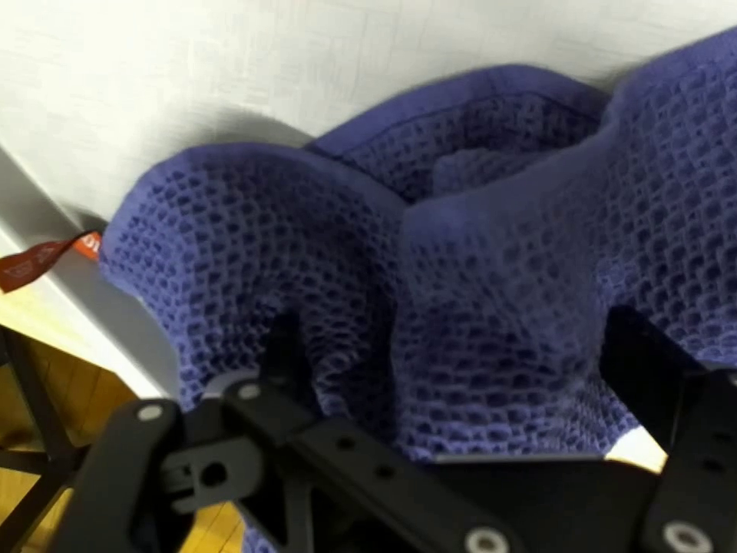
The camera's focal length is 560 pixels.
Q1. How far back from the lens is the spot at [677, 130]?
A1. roughly 14.7 cm

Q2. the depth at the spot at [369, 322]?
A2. roughly 15.7 cm

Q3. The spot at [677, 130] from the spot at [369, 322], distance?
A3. roughly 9.4 cm

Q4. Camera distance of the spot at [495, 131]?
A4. roughly 15.5 cm

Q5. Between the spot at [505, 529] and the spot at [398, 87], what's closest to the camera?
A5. the spot at [505, 529]

